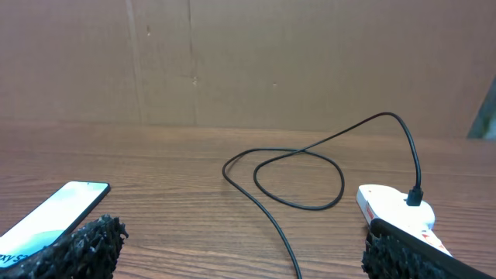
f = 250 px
How far left or right should I steer the arm to line up with the phone at (59, 214), in centimetres?
Left by 26.0 centimetres
How much does the wrist need to advance for the fingertips to be even with the phone at (59, 214), in centimetres?
About 19.7 centimetres
